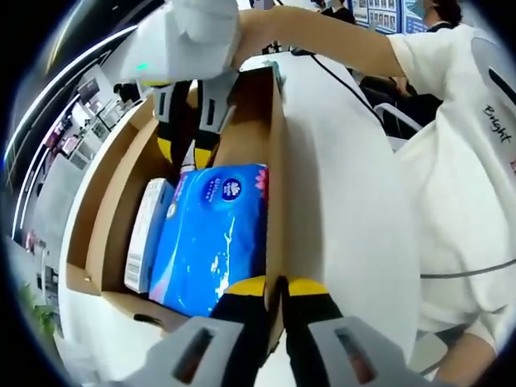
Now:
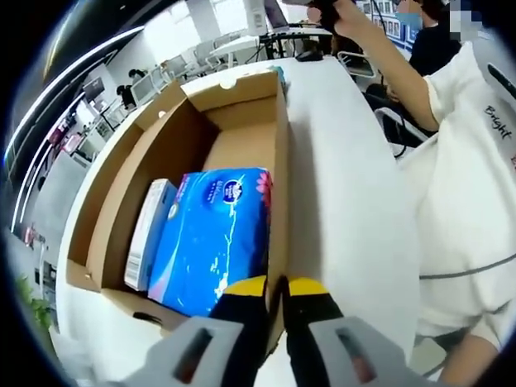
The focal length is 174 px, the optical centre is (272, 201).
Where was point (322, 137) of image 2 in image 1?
[319, 132]
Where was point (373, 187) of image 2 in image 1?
[371, 182]
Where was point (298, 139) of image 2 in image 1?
[295, 135]
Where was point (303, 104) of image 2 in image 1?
[299, 99]
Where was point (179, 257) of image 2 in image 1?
[179, 258]
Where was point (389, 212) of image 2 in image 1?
[388, 207]
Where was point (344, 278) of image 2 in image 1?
[344, 273]
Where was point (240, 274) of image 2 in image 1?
[240, 273]
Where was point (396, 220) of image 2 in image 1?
[395, 214]
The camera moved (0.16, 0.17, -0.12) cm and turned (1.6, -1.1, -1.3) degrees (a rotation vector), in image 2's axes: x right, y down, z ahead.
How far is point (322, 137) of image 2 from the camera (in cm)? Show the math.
Same point in image 1: (319, 132)
Lens distortion: too large to triangulate
Depth by eye ~ 24.3 cm
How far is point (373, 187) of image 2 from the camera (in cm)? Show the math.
Same point in image 1: (371, 182)
Lens distortion: too large to triangulate
Depth by eye ~ 18.7 cm
